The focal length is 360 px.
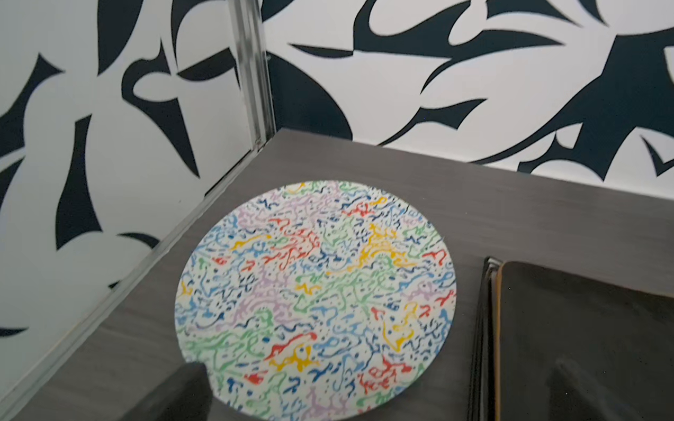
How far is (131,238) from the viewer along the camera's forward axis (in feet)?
1.390

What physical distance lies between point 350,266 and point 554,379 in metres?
0.267

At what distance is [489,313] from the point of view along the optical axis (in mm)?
273

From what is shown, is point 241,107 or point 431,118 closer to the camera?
point 431,118

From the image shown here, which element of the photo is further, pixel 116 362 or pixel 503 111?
pixel 503 111

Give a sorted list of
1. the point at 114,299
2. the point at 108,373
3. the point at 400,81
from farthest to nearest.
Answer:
1. the point at 400,81
2. the point at 114,299
3. the point at 108,373

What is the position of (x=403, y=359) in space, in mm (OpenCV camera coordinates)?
(54, 108, 283)

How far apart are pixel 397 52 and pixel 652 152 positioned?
0.369 metres

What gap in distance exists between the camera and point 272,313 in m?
0.319

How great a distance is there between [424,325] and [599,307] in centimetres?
13.7

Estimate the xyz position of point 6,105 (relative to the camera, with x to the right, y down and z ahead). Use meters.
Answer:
(-0.246, -0.075, 0.290)

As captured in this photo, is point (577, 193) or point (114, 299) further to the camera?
point (577, 193)

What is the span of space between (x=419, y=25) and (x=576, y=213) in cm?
30.0

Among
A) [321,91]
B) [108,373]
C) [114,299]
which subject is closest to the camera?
[108,373]

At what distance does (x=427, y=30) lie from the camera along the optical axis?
44.8 cm

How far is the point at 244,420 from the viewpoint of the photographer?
266 mm

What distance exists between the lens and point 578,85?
423mm

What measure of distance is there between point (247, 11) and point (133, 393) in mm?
431

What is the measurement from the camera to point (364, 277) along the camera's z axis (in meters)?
0.344

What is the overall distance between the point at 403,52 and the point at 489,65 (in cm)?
11.7

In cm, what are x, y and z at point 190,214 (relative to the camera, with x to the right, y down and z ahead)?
(-19.3, 0.2, 50.3)

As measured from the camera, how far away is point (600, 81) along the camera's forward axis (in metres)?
0.412

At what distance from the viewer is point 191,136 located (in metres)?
0.482
